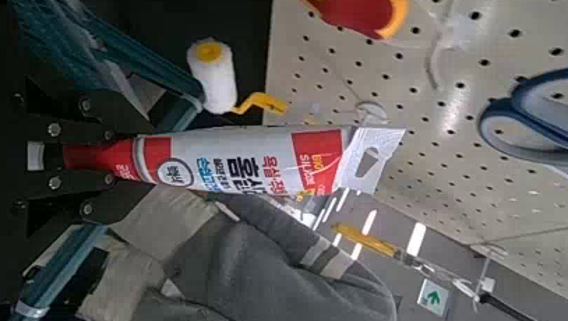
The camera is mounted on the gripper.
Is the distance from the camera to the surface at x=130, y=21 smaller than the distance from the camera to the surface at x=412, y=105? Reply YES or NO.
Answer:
NO.
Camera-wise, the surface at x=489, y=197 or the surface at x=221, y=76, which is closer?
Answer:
The closer one is the surface at x=221, y=76.
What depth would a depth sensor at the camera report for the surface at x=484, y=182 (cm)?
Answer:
It's about 34.8 cm away.
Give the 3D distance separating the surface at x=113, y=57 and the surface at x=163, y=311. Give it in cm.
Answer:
Estimated: 61.4 cm.
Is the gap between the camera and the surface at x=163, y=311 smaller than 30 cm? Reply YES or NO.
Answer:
NO.
